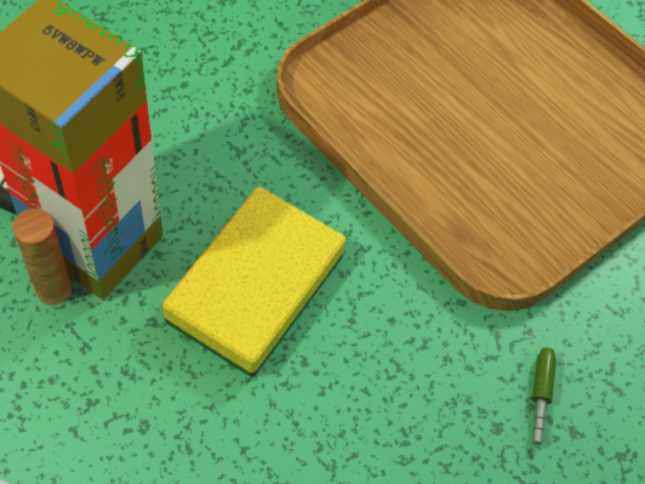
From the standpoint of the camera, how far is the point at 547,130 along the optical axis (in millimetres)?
807

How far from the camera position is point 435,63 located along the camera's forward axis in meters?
0.832

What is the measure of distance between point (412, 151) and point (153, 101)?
0.648 feet

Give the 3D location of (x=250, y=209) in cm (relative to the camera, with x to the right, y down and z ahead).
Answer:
(-4.9, -2.2, 72.7)

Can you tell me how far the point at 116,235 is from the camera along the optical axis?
674mm

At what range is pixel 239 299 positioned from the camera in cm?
69.3

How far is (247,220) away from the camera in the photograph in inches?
28.46

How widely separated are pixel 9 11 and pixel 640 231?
19.99 inches

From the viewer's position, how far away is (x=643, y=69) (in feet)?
2.763

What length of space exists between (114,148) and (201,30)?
0.848 feet

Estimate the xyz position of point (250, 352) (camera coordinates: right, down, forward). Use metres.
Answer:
(-0.046, 0.070, 0.675)

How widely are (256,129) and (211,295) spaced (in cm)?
15.7

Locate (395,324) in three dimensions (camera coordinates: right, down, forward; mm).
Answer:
(49, 55, 721)

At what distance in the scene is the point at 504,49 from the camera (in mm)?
843

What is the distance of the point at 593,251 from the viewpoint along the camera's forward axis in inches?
29.10

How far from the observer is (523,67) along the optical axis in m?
0.836
